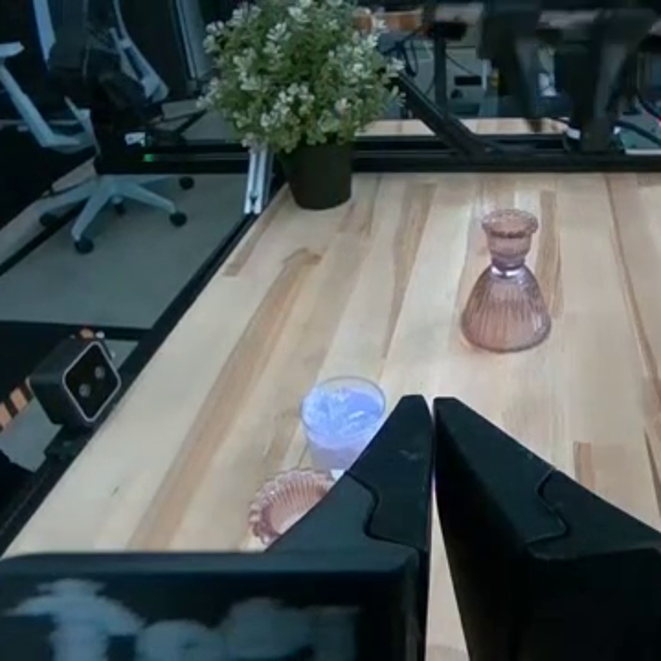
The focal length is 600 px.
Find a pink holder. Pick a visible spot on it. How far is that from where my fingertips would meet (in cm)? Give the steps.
Where the fingertips would meet: at (443, 433), depth ≈ 10.9 cm
Pink holder: at (507, 285), depth ≈ 43.5 cm
Ahead = object depth − fingertip depth = 43.5 − 10.9 = 32.6 cm
Right of the fingertips ≈ 7.8 cm
Down from the fingertips ≈ -5.1 cm
Total distance = √(ahead² + right² + down²) = √(32.6² + 7.8² + (-5.1)²) = 33.9 cm
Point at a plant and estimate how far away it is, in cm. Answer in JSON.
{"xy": [291, 83], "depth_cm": 53.5}
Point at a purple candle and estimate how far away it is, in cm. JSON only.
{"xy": [344, 415], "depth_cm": 36.0}
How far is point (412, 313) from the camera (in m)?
0.496
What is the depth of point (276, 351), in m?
0.469
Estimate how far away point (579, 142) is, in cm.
68.2
